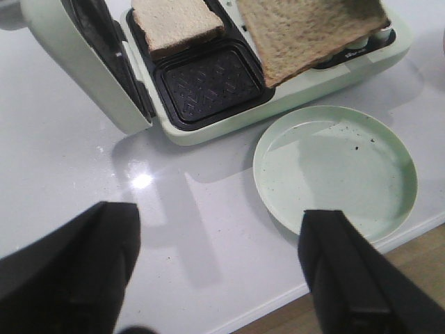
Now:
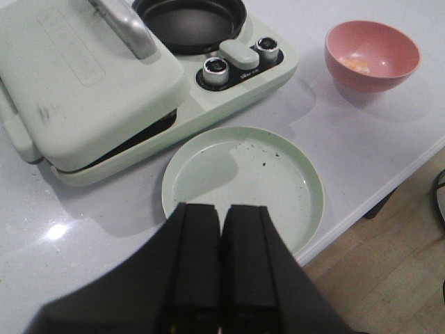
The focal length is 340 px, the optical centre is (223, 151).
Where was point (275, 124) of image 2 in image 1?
[375, 108]
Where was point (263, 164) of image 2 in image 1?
[356, 148]
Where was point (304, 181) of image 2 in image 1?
[398, 171]
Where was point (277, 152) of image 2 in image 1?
[372, 138]
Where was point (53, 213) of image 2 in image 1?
[159, 165]
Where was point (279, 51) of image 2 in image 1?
[391, 30]
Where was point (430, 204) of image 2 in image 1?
out of view
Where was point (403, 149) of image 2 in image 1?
out of view
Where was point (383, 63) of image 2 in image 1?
out of view
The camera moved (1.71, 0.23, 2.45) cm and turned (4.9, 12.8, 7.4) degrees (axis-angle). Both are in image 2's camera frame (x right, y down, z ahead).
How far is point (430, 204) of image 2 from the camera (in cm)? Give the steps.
Match in image 1: out of view, so can't triangulate
Depth ≈ 127.9 cm
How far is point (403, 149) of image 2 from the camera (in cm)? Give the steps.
Match in image 1: out of view, so can't triangulate
Depth ≈ 45.9 cm
